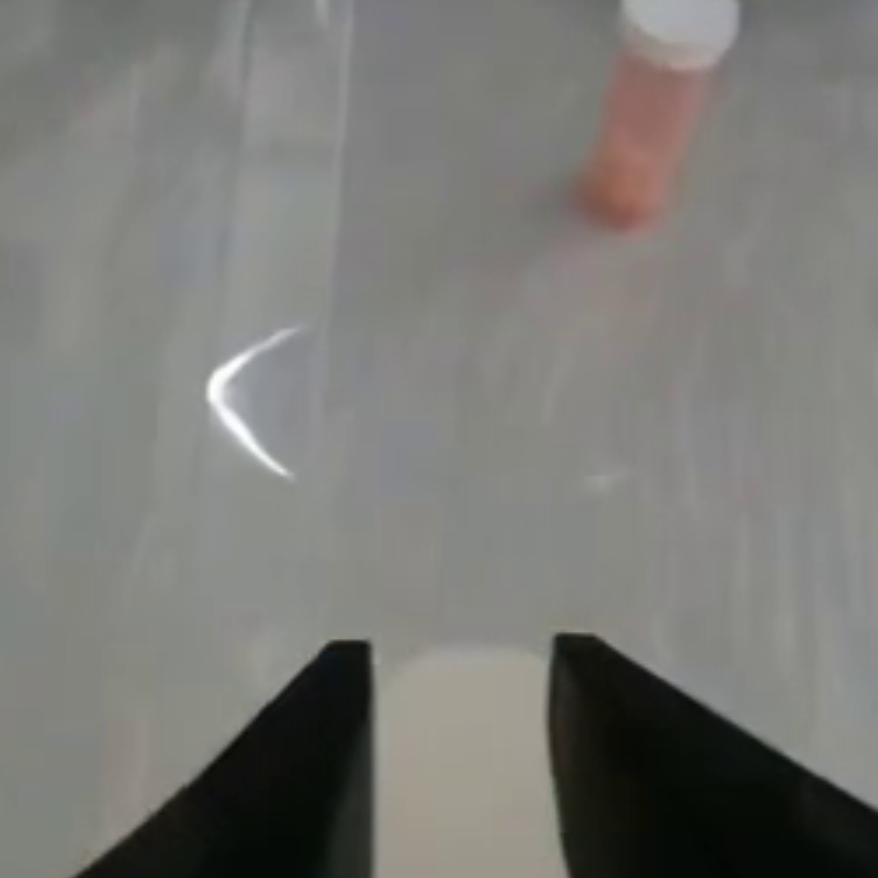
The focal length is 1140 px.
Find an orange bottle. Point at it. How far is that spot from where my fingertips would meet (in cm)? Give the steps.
Where the fingertips would meet: at (485, 703), depth ≈ 10.9 cm
Orange bottle: at (680, 8), depth ≈ 25.6 cm
Ahead = object depth − fingertip depth = 25.6 − 10.9 = 14.7 cm
Right of the fingertips ≈ 5.8 cm
Down from the fingertips ≈ -13.2 cm
Total distance = √(ahead² + right² + down²) = √(14.7² + 5.8² + (-13.2)²) = 20.6 cm
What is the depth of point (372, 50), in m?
0.326
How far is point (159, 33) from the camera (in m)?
0.325
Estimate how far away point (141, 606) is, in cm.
24.1
